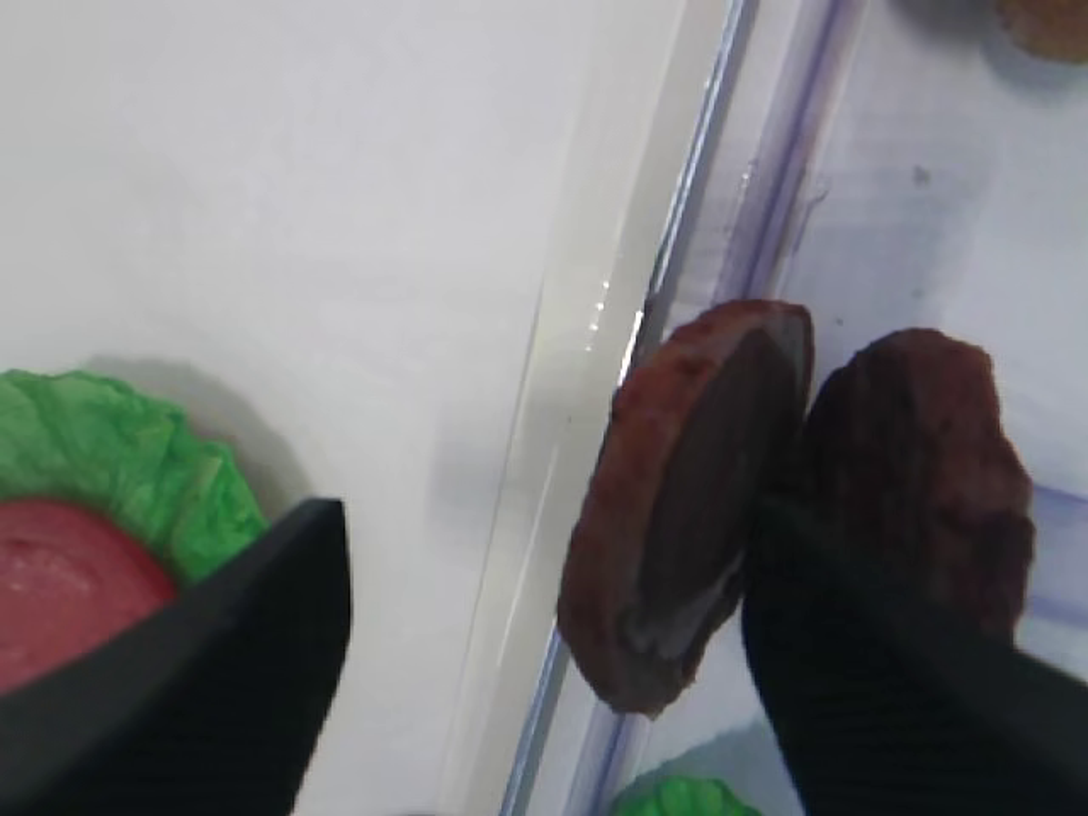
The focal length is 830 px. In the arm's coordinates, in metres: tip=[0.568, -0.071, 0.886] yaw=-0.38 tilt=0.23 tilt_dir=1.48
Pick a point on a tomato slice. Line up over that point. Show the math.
Tomato slice: at (80, 578)
Where the gripper would land: (569, 420)
Offset right in the picture ≈ -0.114 m
Offset up in the picture ≈ -0.034 m
Picture right, in the arm's axes = (cos(yaw), sin(yaw)) = (cos(-0.38), sin(-0.38)) = (0.929, -0.371)
Picture up, in the arm's axes = (-sin(yaw), cos(yaw)) = (0.371, 0.929)
Move = offset right × picture right + offset up × picture up = -0.114 × (0.929, -0.371) + (-0.034) × (0.371, 0.929) = (-0.119, 0.011) m
Goal = tip + move = (0.568, -0.071) + (-0.119, 0.011) = (0.449, -0.060) m
Distance to move = √((-0.119)² + 0.011²) = 0.120 m
Already lined up (within 0.02 m)? 0.120 ≥ 0.02, so no
